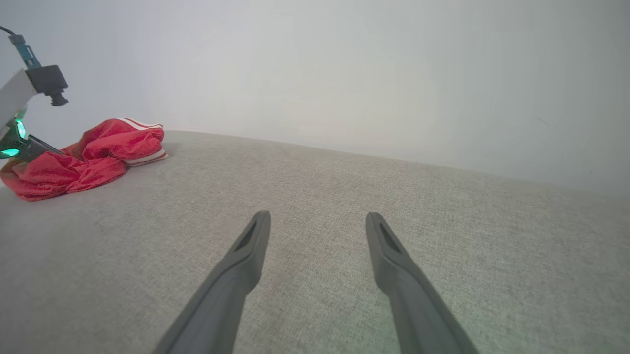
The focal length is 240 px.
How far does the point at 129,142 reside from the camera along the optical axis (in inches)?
11.45

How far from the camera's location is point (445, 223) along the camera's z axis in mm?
155

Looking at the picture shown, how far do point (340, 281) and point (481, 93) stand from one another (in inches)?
15.04

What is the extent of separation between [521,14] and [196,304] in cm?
45.2

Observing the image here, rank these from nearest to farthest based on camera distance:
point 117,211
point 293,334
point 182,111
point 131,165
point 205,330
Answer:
point 205,330 < point 293,334 < point 117,211 < point 131,165 < point 182,111

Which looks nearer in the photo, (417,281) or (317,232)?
(417,281)

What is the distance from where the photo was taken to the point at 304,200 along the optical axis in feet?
0.622

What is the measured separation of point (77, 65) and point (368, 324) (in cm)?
109.5

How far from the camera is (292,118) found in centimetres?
52.7

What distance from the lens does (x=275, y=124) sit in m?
0.556

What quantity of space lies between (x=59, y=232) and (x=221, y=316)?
0.220m

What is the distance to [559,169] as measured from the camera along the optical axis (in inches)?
13.97

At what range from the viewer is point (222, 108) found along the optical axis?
60.5 centimetres

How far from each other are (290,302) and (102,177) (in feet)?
0.932

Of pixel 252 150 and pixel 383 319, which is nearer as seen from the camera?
pixel 383 319

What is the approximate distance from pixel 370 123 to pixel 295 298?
0.400 m

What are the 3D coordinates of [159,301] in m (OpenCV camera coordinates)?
(-0.083, 0.056, 0.126)

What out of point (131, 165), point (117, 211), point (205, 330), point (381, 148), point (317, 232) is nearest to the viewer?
point (205, 330)

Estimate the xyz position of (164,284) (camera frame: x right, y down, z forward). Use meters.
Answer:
(-0.086, 0.050, 0.135)

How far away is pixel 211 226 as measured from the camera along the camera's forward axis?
0.173m

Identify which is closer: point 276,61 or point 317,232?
point 317,232

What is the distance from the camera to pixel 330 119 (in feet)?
1.600

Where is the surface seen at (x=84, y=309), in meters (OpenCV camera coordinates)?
(-0.128, 0.063, 0.128)
